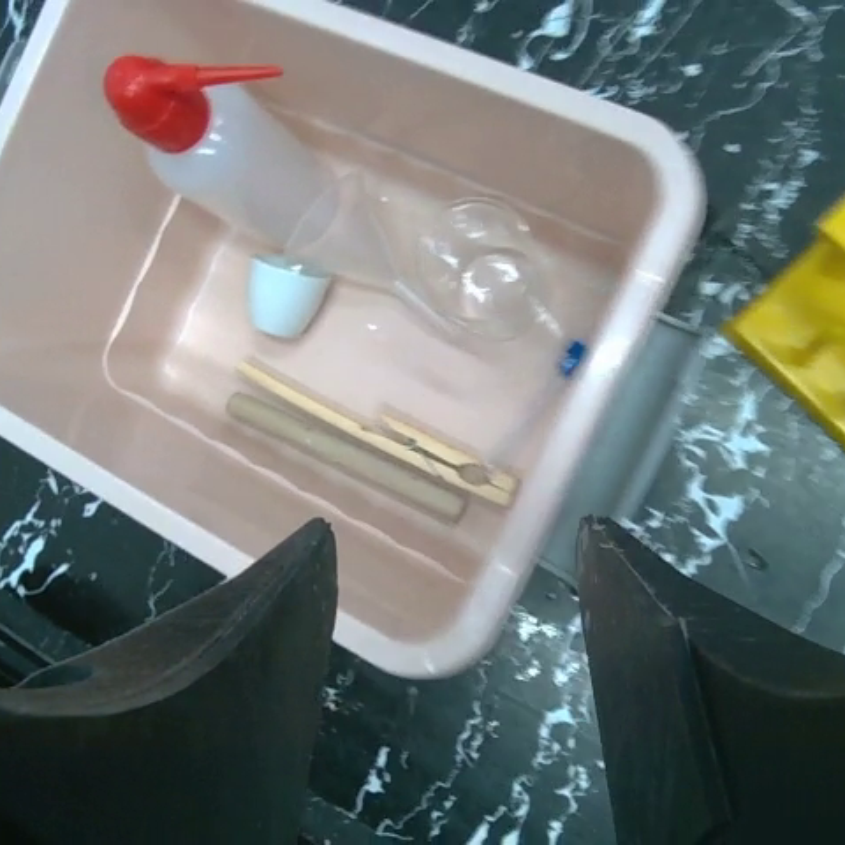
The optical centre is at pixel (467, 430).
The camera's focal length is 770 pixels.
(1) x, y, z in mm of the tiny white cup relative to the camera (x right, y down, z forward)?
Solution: (-99, -73, 414)
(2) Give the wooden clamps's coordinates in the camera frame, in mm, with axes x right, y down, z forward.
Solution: (-25, 14, 415)
